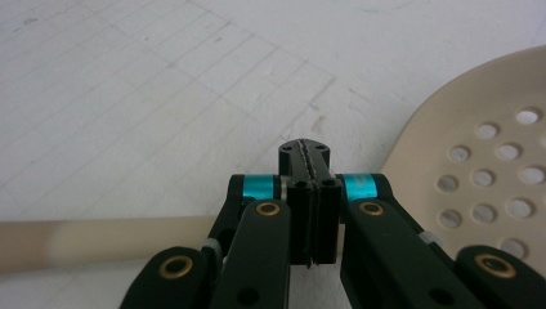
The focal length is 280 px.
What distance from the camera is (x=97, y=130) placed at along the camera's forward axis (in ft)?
0.443

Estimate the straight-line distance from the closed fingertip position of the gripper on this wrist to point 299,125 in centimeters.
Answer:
3.0

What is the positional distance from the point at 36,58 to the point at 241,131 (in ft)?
0.441

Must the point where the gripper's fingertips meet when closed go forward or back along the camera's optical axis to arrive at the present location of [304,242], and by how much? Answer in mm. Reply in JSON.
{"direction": "back", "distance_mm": 38}

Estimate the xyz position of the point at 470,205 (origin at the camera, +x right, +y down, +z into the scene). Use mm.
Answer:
(64, 17, 90)

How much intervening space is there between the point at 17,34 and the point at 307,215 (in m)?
0.216

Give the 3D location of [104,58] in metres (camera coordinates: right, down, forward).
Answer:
(-0.097, -0.055, 0.161)

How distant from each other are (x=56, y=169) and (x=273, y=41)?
129 mm

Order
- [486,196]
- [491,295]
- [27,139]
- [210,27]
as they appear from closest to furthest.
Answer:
[491,295], [486,196], [27,139], [210,27]

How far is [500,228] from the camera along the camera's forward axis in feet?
0.283

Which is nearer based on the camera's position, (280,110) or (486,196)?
(486,196)

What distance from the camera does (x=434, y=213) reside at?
0.092 metres

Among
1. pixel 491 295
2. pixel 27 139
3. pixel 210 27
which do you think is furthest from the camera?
pixel 210 27

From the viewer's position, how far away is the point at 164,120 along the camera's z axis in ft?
0.450

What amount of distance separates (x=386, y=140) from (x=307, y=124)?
3.7 centimetres

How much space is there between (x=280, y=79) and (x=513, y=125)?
0.100 m

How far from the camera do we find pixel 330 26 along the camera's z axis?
171 mm

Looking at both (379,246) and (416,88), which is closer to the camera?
(379,246)

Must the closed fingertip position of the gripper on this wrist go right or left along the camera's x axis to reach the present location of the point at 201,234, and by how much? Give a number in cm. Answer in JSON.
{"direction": "left", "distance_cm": 3.3}

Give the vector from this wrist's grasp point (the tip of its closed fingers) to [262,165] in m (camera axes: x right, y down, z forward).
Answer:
(-0.014, -0.002, 0.011)

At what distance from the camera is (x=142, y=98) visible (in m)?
0.145

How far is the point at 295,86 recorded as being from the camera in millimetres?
147

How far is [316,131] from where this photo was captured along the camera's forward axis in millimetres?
132

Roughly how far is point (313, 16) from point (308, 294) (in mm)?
159

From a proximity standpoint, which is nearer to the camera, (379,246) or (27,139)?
(379,246)

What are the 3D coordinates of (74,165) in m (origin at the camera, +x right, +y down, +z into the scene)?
(-0.090, 0.005, 0.125)

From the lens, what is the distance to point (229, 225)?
0.069 m
